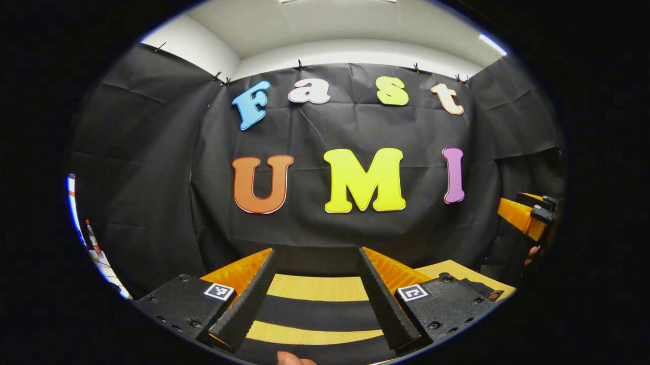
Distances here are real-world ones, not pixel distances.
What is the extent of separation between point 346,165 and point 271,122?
446 millimetres

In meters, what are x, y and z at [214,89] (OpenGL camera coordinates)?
(-0.746, 0.726, -0.768)

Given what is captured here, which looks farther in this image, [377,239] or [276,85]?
[276,85]

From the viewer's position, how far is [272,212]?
2.274ft

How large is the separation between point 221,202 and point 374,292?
0.822 meters

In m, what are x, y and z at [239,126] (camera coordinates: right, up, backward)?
(-0.463, 0.352, -0.775)

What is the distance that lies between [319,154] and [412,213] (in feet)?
1.681

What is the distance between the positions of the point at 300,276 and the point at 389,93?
116.4 cm

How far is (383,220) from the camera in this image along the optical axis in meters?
0.667

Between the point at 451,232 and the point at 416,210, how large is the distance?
31.2 cm

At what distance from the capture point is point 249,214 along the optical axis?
69.2 centimetres

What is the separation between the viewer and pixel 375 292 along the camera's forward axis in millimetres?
78

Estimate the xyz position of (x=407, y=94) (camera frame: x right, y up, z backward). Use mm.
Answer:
(475, 578, -748)

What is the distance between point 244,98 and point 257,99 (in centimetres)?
9.9

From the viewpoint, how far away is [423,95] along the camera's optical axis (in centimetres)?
72.1

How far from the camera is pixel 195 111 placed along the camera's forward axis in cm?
67.5

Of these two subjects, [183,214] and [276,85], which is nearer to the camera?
[183,214]

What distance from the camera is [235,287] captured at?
0.224 ft

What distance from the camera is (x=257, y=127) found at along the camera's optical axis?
0.757 metres

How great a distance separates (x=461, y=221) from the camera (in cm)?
65.4
